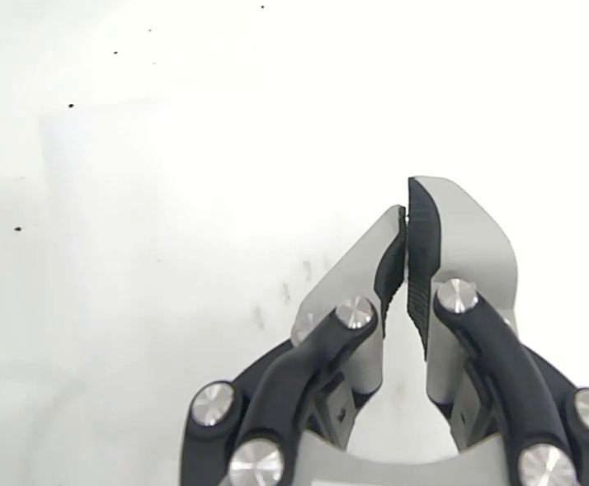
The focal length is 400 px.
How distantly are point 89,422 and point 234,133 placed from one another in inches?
5.46

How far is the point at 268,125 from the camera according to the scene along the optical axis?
20.4 cm

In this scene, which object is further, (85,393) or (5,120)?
(5,120)

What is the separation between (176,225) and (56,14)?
5.44 inches

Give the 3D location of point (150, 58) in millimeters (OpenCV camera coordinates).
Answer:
(-74, -96, 213)

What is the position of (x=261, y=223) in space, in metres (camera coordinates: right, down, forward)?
(-0.014, -0.010, 0.193)

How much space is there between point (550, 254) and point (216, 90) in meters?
0.198

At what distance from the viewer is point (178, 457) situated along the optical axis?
0.569 feet

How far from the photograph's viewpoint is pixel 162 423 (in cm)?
17.7

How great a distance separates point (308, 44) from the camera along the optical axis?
0.214 m

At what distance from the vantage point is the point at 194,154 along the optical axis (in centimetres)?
20.1

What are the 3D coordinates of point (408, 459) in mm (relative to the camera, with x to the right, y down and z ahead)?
(50, 94, 170)

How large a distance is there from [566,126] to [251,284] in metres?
0.203

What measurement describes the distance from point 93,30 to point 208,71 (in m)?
0.065

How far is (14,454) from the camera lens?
178 mm

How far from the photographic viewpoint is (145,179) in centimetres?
20.0

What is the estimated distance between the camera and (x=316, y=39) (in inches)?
8.45

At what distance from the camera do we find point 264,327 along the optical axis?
0.183 meters

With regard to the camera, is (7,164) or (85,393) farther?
(7,164)

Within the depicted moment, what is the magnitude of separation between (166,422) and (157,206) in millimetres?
92

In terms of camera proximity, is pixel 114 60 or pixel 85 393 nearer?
pixel 85 393
